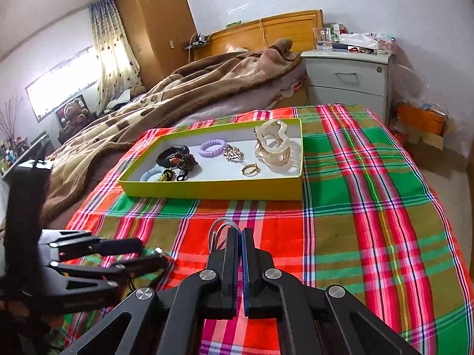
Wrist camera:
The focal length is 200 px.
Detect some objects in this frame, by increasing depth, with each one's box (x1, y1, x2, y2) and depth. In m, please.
1. gold ring: [242, 163, 261, 177], 0.274 m
2. yellow-green box: [119, 118, 303, 200], 0.280 m
3. black hair tie: [156, 145, 190, 168], 0.333 m
4. light blue hair tie: [140, 165, 165, 182], 0.333 m
5. purple spiral hair tie: [198, 139, 227, 158], 0.336 m
6. gray nightstand: [301, 50, 392, 123], 0.677 m
7. brown patterned blanket: [42, 39, 301, 224], 1.046 m
8. teddy bear: [62, 98, 90, 133], 1.647 m

